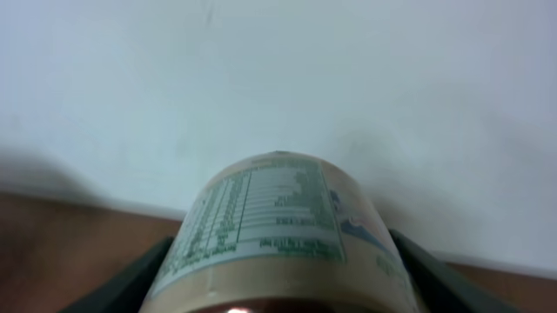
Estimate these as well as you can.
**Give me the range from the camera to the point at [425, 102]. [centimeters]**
About 23.2 centimeters.

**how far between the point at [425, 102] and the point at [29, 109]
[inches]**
They're about 18.5 inches apart.

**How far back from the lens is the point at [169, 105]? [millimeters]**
The camera is 305 millimeters from the point at [169, 105].

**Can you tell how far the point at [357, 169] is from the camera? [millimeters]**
The depth is 296 millimeters.

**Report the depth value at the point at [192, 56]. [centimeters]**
Looks like 26.2 centimeters.

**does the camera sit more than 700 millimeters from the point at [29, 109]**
No

